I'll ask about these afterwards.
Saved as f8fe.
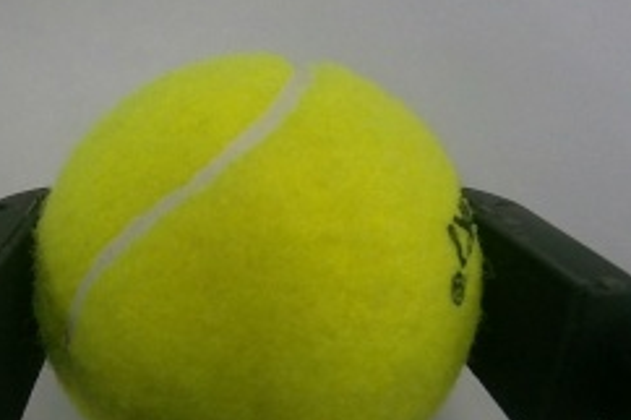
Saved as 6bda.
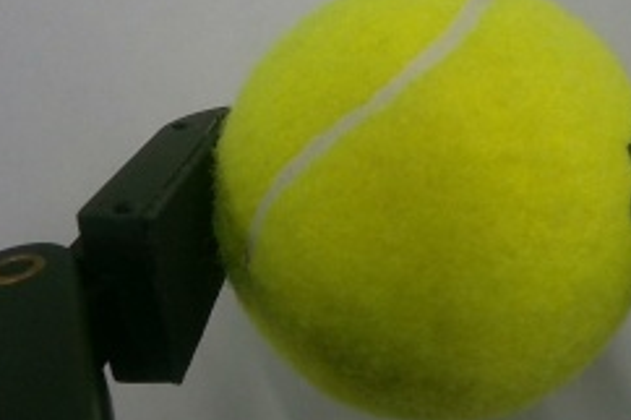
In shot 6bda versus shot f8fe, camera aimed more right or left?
Left
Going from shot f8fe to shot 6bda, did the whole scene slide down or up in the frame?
Up
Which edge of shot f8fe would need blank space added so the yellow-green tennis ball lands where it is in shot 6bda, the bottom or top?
Bottom
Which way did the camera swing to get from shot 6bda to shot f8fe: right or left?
Right
